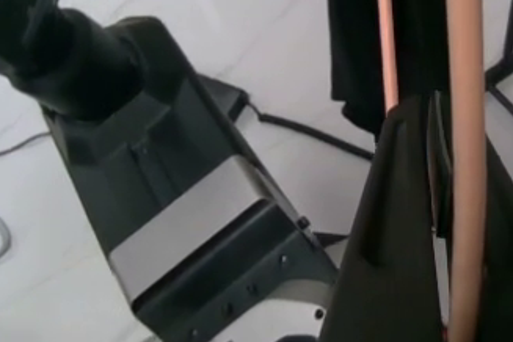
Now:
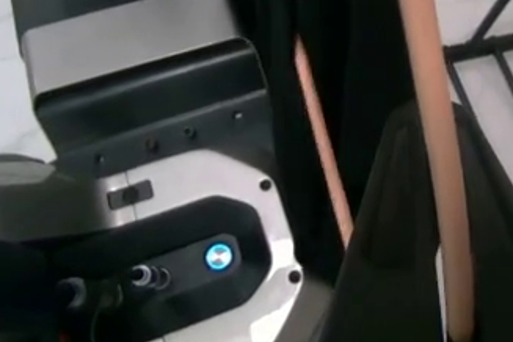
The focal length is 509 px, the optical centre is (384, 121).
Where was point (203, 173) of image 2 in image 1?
[269, 320]
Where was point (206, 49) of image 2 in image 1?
[241, 216]
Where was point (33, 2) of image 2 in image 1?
[108, 228]
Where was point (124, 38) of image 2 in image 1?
[178, 233]
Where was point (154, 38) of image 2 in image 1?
[199, 224]
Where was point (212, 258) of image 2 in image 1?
out of view
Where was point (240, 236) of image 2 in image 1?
out of view
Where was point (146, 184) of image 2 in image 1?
out of view
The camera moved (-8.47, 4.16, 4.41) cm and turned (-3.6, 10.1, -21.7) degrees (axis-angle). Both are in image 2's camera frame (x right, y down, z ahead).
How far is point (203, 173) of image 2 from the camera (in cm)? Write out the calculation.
Same point in image 1: (269, 320)
Lens distortion: small
Corrected for the turn = (269, 320) rotated by (3.6, -10.1, 21.7) degrees = (111, 221)
Shift in x = 111 - 203 = -92 px
Pixels from centre = 111 - 384 = -273 px
Depth = (focal length * move right - pixels from centre * move ahead) / shift = (509 * (-8.47) - (-273) * 4.41) / (-92) = (-4311.23 - (-1203.93)) / (-92) = -3107.3 / (-92) = 33.8 cm
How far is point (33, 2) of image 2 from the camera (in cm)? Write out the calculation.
Same point in image 1: (108, 228)
Lens distortion: small
Corrected for the turn = (108, 228) rotated by (3.6, -10.1, 21.7) degrees = (-36, 66)
Shift in x = -36 - 33 = -69 px
Pixels from centre = -36 - 384 = -420 px
Depth = (focal length * move right - pixels from centre * move ahead) / shift = (509 * (-8.47) - (-420) * 4.41) / (-69) = (-4311.23 - (-1852.2)) / (-69) = -2459.03 / (-69) = 35.6 cm
